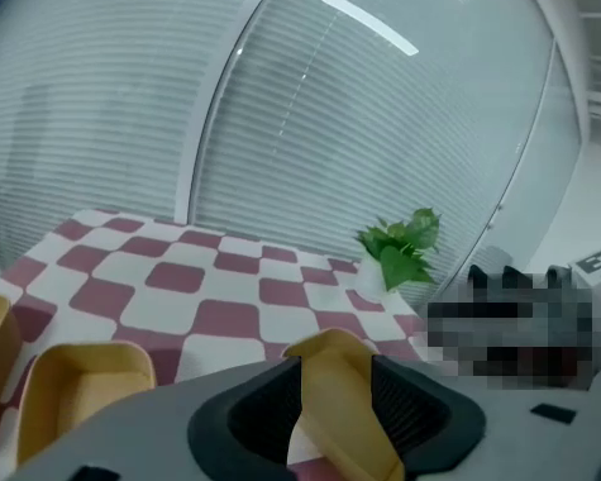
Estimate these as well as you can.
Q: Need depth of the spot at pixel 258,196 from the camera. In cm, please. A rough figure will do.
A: 47 cm or so.
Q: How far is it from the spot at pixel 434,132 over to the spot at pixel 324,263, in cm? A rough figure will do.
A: Estimated: 51 cm.
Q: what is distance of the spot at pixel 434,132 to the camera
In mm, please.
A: 447 mm or so.
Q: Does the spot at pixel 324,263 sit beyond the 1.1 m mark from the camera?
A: No
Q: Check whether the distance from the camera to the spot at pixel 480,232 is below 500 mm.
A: No
